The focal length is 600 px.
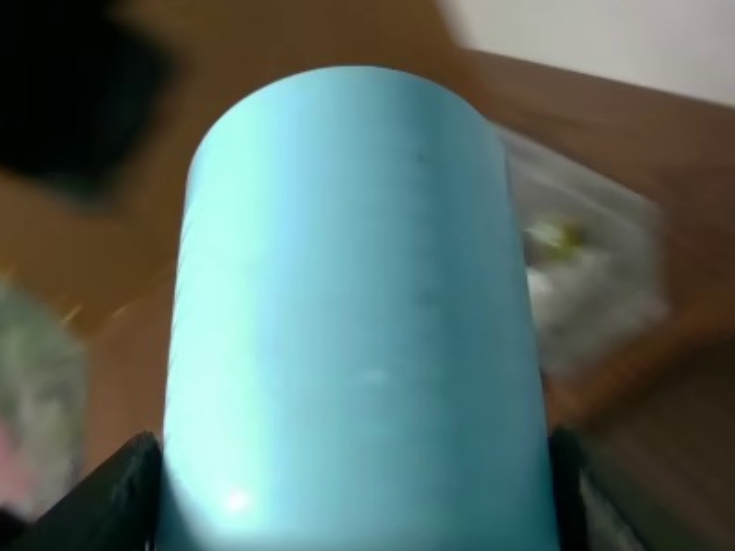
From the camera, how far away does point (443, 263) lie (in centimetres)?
9.2

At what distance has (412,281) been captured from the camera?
0.09 meters

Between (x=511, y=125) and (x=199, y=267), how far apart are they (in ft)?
2.40

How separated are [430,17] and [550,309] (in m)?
0.70

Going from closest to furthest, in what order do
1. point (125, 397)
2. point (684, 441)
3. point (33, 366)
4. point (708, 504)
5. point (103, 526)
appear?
point (103, 526) < point (708, 504) < point (684, 441) < point (125, 397) < point (33, 366)

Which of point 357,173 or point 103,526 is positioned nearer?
point 103,526

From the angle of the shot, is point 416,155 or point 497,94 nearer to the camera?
point 416,155

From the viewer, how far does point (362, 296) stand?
0.283 feet

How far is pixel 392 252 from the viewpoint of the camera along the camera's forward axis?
91 mm

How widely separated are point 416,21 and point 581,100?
352mm

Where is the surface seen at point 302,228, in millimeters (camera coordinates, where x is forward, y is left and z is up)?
(92, 10, 7)

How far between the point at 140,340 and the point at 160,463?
0.86m

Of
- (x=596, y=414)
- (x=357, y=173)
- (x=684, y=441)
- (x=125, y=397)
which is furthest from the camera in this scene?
(x=125, y=397)

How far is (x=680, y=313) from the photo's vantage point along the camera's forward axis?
0.46 metres

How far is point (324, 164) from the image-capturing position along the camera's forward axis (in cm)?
9.9

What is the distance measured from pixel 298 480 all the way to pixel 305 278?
2.8 cm

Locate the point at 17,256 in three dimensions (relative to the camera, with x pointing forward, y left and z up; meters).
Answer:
(0.906, 0.548, 0.030)

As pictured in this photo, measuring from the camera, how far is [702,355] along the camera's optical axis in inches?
16.96

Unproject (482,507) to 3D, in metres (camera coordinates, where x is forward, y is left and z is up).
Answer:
(0.077, -0.014, -0.029)

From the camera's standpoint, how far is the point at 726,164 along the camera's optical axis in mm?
545

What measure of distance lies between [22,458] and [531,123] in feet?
3.41

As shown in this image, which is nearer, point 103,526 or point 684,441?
point 103,526

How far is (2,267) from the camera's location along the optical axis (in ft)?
2.96
